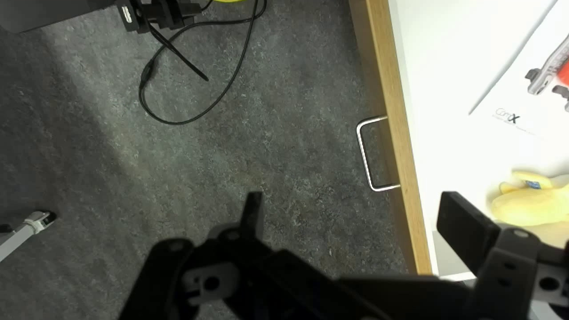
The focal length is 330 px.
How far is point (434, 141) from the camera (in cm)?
44.0
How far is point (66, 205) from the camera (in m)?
1.613
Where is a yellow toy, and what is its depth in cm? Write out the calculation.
Location: (532, 205)
Edge pixels: (529, 172), (529, 225)
Apparent span = 225 - 172 = 53 px
True span ≈ 7.0 cm
Depth = focal length * true span / apparent span = 330 * 7.0 / 53 = 43.6 cm
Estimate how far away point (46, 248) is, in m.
1.768
